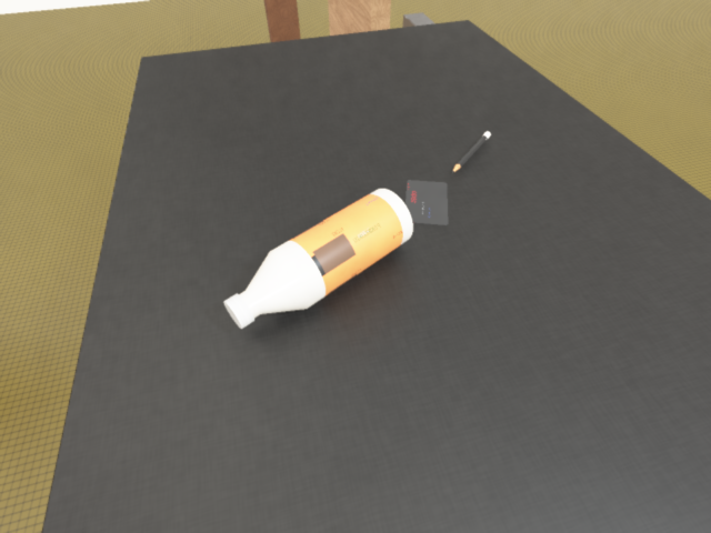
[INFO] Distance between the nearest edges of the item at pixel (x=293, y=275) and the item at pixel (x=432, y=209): 1.3 inches
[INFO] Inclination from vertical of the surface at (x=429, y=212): 90 degrees
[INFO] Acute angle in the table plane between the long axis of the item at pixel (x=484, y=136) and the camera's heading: 37 degrees
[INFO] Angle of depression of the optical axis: 49 degrees
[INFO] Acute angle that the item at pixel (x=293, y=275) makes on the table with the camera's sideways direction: 41 degrees
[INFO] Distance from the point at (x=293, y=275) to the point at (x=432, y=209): 9.0 inches
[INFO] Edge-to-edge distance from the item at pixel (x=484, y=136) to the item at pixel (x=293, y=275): 5.9 inches
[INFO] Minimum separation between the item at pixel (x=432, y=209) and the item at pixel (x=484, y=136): 0.8 inches
